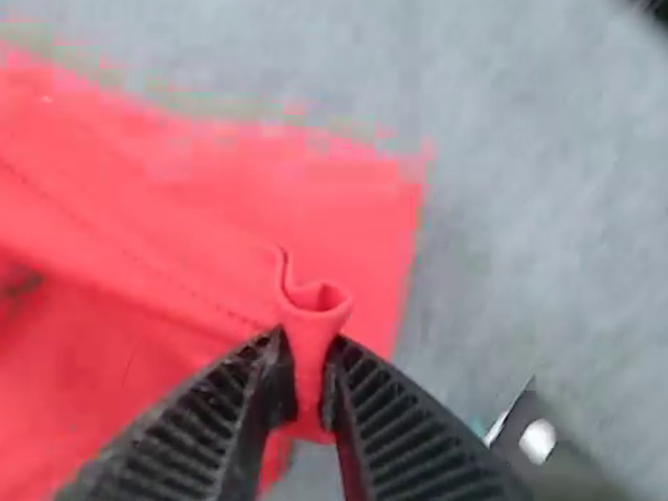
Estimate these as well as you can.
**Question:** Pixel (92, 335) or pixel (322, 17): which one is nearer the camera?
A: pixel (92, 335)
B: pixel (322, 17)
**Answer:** A

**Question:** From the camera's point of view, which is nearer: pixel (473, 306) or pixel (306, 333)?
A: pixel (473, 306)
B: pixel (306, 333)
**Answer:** B

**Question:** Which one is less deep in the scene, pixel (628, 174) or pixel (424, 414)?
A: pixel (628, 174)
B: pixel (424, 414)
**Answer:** B

